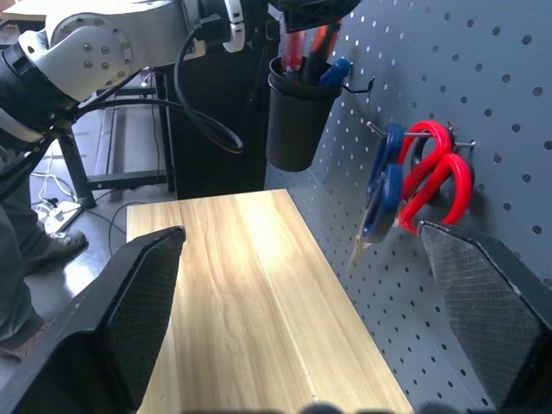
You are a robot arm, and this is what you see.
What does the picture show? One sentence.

A robot gripper's view of a light wooden surface beside a grey pegboard, with red- and blue-handled scissors and a black cup of tools hanging on it.

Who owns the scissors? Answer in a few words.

Can't tell from the photo.

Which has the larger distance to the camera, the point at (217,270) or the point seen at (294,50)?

the point at (217,270)

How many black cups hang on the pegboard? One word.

One

